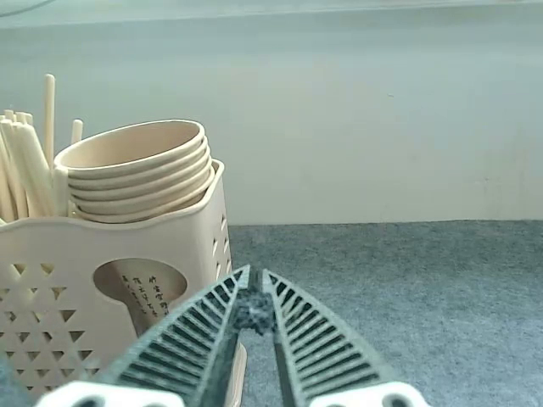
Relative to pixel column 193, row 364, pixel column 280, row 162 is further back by 14.4 inches.
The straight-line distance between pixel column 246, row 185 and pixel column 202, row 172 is 10.9 inches.
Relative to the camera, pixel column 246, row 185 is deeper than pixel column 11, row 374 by 6.8 inches.
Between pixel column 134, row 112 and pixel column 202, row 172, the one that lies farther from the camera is pixel column 134, row 112.
